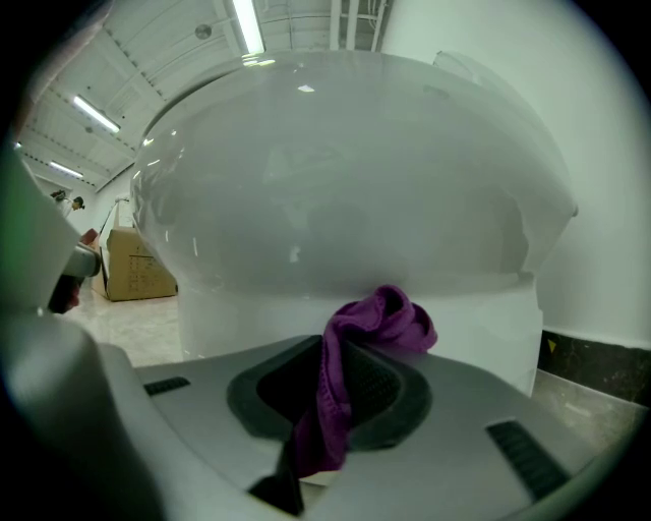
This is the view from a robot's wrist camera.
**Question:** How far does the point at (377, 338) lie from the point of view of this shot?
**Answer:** 9.8 centimetres.

